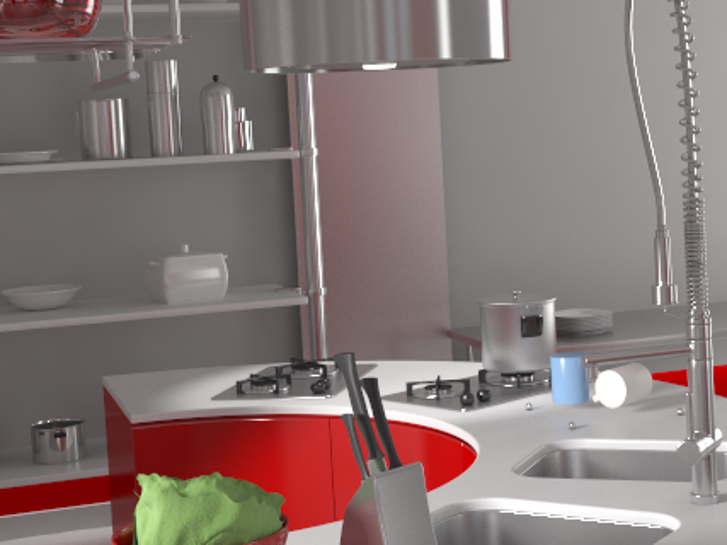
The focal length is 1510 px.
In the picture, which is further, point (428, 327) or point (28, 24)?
point (428, 327)

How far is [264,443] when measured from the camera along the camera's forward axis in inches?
139

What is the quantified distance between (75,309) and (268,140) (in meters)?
1.00

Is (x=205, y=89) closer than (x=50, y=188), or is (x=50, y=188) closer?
(x=205, y=89)

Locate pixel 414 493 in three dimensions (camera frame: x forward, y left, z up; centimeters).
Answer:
(203, -7, -29)

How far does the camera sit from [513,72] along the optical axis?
6.06 metres

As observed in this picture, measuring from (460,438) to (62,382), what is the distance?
284 centimetres

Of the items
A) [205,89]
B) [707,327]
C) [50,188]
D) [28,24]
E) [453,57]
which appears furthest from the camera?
[50,188]

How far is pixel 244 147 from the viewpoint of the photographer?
546 centimetres

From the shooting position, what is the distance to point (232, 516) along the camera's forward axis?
194 centimetres

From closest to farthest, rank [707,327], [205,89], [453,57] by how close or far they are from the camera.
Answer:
[707,327], [453,57], [205,89]

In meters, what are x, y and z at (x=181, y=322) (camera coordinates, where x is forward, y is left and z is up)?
(5.79, 0.68, -0.19)

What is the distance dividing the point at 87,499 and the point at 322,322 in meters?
1.24

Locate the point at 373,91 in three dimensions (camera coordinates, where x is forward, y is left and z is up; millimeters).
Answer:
(5837, -41, 700)

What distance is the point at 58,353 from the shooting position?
568cm

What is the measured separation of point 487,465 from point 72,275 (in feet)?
10.4

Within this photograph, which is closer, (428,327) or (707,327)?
(707,327)

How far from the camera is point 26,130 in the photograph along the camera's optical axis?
558 cm

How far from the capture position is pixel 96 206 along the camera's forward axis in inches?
223

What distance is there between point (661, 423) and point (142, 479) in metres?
1.36

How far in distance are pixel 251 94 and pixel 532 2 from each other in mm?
1211

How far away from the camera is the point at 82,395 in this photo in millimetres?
5712

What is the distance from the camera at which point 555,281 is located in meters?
6.18
